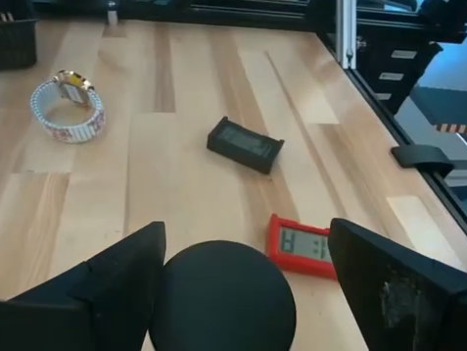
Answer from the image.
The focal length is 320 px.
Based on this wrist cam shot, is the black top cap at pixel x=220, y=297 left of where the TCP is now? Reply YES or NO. YES
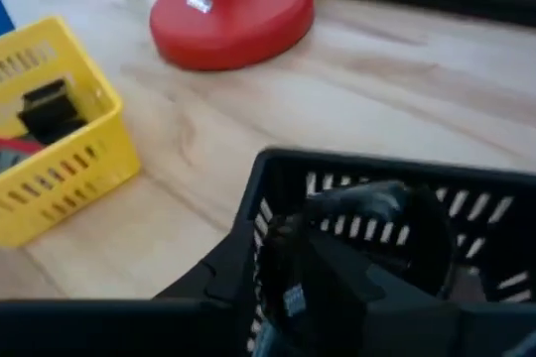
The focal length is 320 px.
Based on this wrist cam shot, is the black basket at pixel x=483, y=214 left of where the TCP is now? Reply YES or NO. NO
